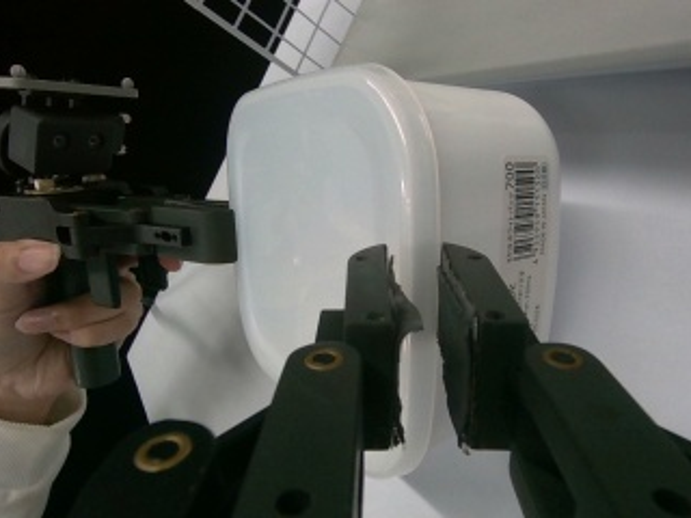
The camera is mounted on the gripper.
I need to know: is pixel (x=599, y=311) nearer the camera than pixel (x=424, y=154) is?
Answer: no
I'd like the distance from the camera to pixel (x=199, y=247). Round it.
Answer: 21 cm
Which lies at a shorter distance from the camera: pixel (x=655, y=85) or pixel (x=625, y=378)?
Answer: pixel (x=625, y=378)
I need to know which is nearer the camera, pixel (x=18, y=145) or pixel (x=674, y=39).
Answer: pixel (x=674, y=39)
